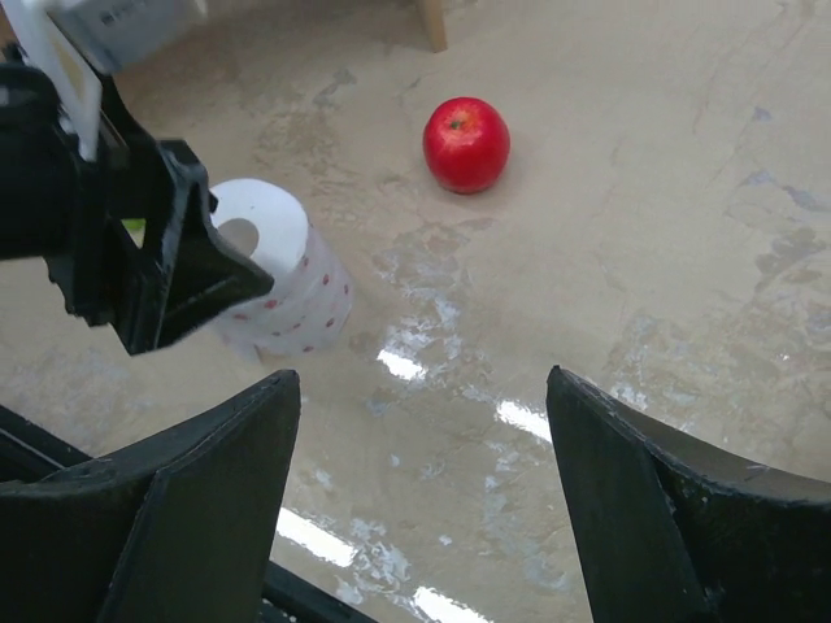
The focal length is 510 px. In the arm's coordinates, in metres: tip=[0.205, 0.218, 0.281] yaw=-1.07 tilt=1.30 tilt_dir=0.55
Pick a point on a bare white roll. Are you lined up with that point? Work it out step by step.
Bare white roll: at (301, 317)
Where the gripper would land if it went straight down: (485, 483)
Gap right in the picture ≈ -0.132 m
Gap up in the picture ≈ 0.118 m
Picture right, in the arm's axes = (cos(yaw), sin(yaw)) = (cos(-1.07), sin(-1.07)) = (0.480, -0.877)
Picture up, in the arm's axes = (-sin(yaw), cos(yaw)) = (0.877, 0.480)
Move = gap right × picture right + gap up × picture up = -0.132 × (0.480, -0.877) + 0.118 × (0.877, 0.480) = (0.040, 0.172) m
Goal = tip + move = (0.205, 0.218) + (0.040, 0.172) = (0.245, 0.390) m
Distance to move = √(0.040² + 0.172²) = 0.177 m
Lined up (within 0.02 m)? 0.177 ≥ 0.02, so no
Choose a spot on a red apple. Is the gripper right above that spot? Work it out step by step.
Red apple: at (465, 133)
Where the gripper would land if it went straight down: (485, 483)
Gap right in the picture ≈ 0.000 m
Gap up in the picture ≈ 0.269 m
Picture right, in the arm's axes = (cos(yaw), sin(yaw)) = (cos(-1.07), sin(-1.07)) = (0.480, -0.877)
Picture up, in the arm's axes = (-sin(yaw), cos(yaw)) = (0.877, 0.480)
Move = gap right × picture right + gap up × picture up = 0.000 × (0.480, -0.877) + 0.269 × (0.877, 0.480) = (0.236, 0.129) m
Goal = tip + move = (0.205, 0.218) + (0.236, 0.129) = (0.441, 0.347) m
Distance to move = √(0.236² + 0.129²) = 0.269 m
Lined up (within 0.02 m)? 0.269 ≥ 0.02, so no
